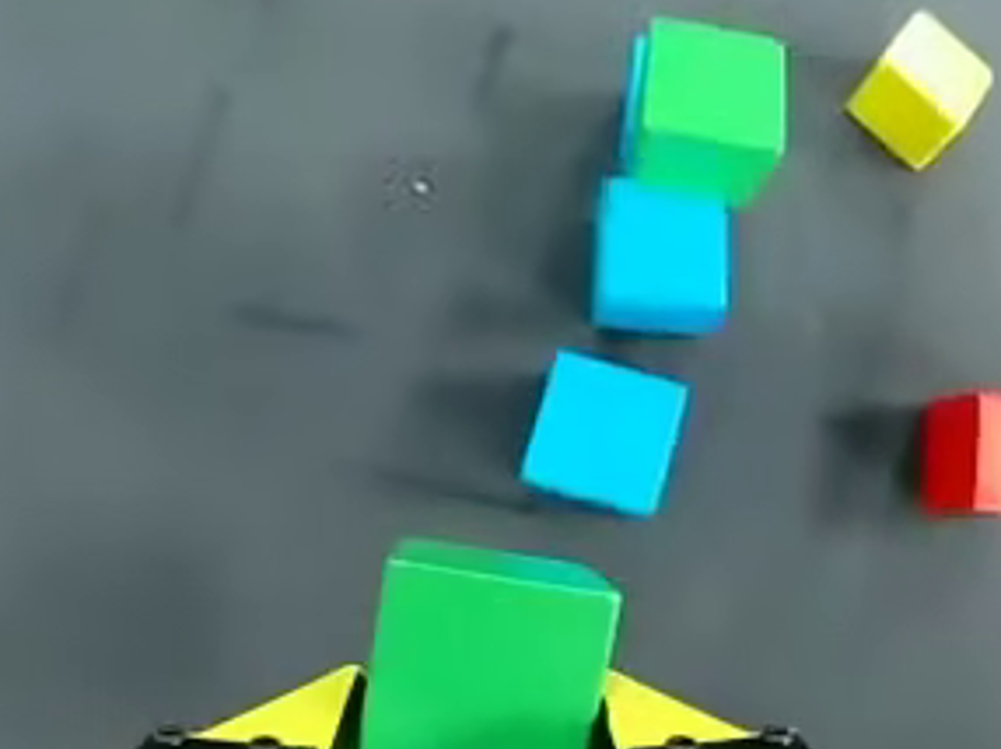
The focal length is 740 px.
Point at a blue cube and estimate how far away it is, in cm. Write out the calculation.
Location: (614, 418)
Edge pixels: (585, 503), (623, 368)
Apparent size = sqrt((623 - 585)**2 + (503 - 368)**2) = 140 px
True size ~ 3.1 cm
Depth = focal length * true size / apparent size = 740 * 3.1 / 140 = 16.4 cm
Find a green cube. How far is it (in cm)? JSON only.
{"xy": [488, 663], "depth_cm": 8.8}
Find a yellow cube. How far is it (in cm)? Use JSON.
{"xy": [922, 85], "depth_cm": 16.3}
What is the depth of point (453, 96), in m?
0.206
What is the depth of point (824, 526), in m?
0.179
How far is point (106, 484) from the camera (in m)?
0.196
